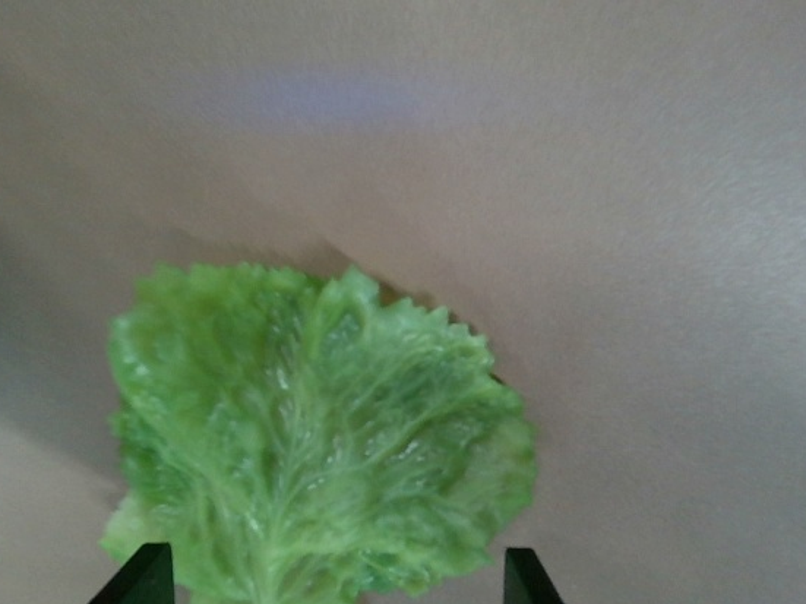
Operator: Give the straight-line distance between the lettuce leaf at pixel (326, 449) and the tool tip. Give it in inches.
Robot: 1.6 inches
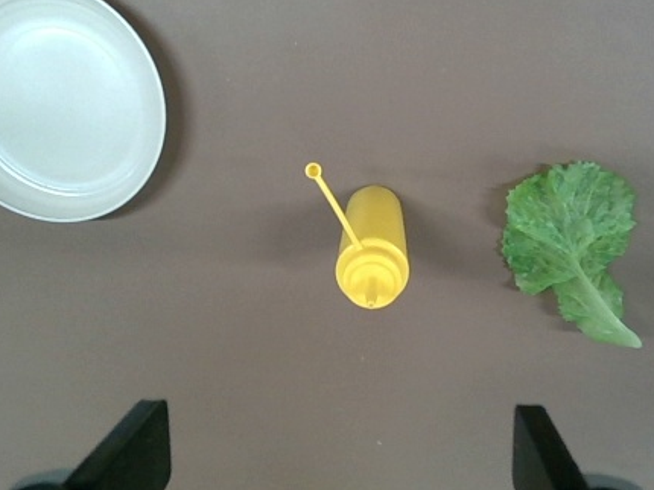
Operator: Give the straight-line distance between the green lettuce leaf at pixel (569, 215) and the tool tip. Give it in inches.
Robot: 14.6 inches
